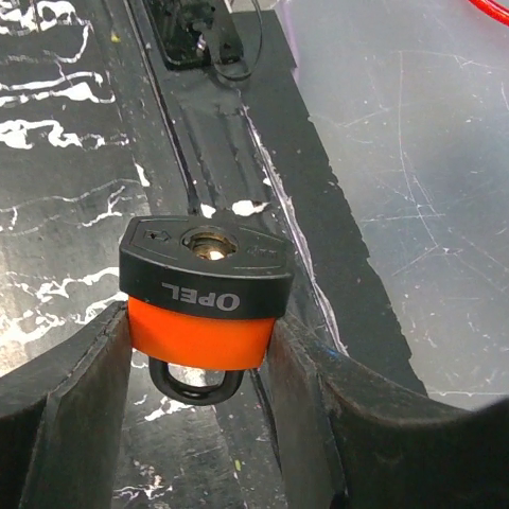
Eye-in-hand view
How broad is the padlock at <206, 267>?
About 0.04 m
